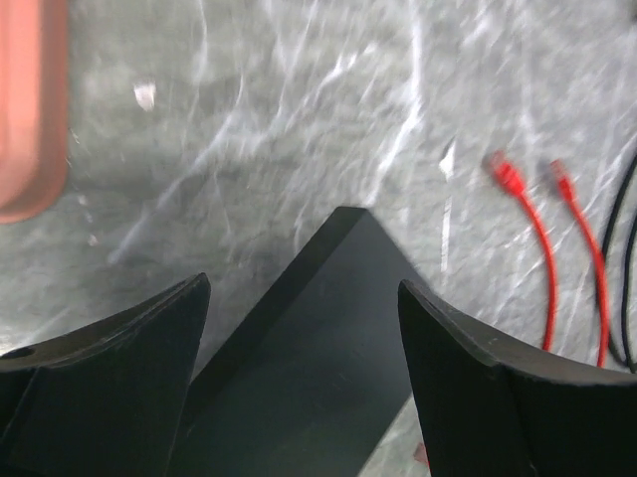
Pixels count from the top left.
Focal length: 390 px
How far must I translate sideways so my jaws align with the red plug at (505, 173) (centimeters)? Return JSON. Positive means left.
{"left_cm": -13.8}
distance camera the red plug at (505, 173)
In centimeters, please. Return JSON.
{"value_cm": 27.5}
